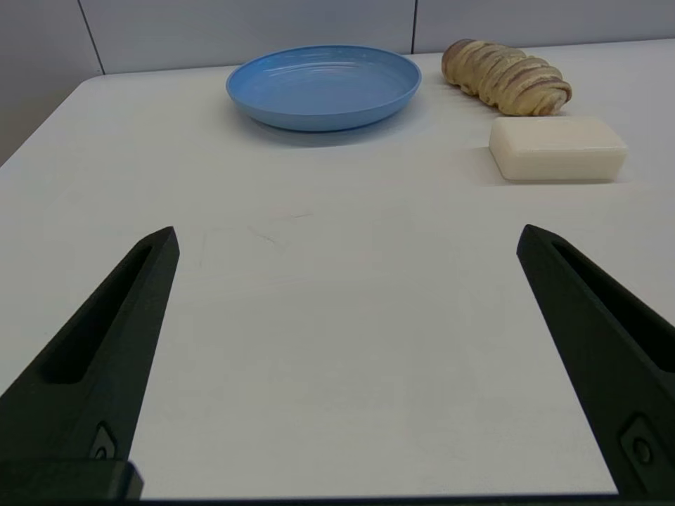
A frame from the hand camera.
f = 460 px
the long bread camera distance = 43 cm
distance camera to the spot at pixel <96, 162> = 41 cm
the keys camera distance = not visible
